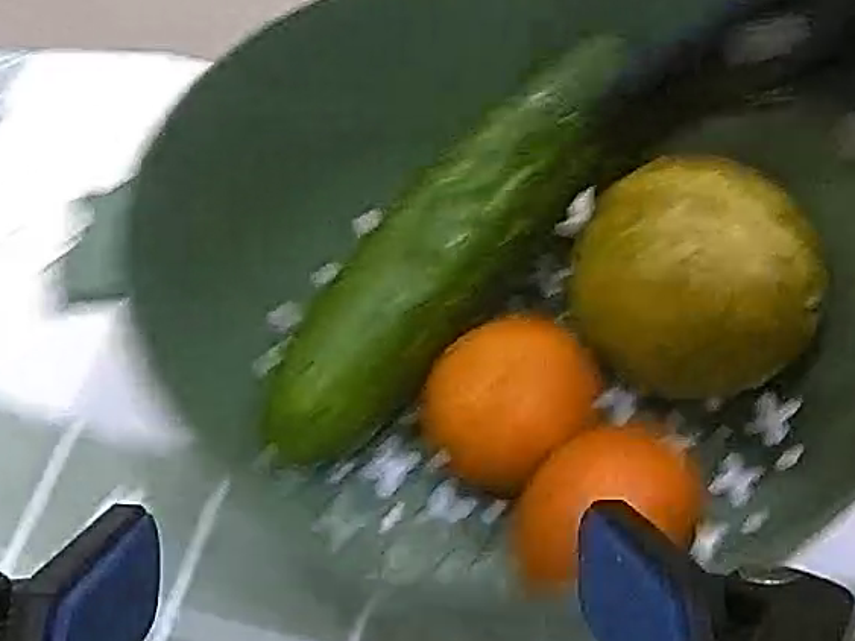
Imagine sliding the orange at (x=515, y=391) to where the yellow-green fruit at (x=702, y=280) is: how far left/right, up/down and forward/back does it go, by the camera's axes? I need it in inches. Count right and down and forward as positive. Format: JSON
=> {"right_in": 1.8, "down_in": -1.1, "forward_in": -0.1}
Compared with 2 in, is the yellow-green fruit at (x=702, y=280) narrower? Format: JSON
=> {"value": false}
